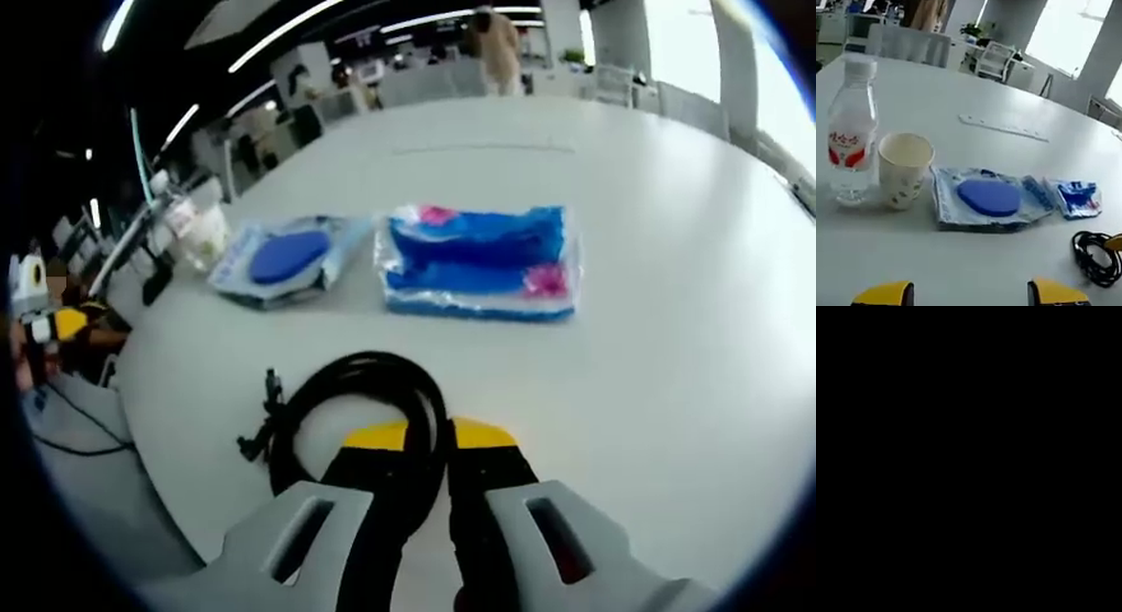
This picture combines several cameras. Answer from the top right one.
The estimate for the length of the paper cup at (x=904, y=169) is 3.7 inches.
